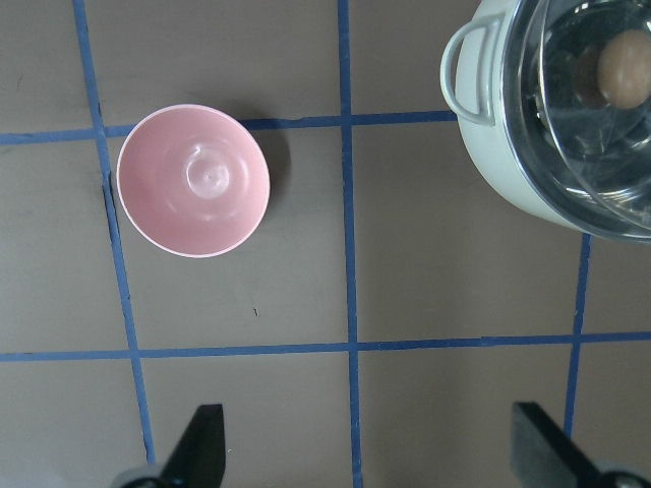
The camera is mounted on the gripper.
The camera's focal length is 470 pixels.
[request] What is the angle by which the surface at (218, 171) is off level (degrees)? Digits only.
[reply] 1
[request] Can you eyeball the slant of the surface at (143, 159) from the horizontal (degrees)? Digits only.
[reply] 58
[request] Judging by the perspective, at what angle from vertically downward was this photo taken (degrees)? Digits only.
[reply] 15
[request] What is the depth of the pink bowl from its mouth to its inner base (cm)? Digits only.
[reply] 4.5
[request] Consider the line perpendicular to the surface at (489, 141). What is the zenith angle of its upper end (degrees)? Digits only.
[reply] 86
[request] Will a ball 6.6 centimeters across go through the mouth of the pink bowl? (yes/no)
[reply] yes
